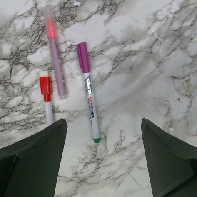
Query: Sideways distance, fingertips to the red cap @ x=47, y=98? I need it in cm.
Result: 8.1 centimeters to the left
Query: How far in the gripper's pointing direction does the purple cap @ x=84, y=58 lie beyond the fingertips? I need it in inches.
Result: 3.9 inches
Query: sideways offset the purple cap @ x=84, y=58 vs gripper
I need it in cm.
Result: 2.9 centimeters to the left
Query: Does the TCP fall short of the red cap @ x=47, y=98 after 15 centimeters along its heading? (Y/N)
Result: N
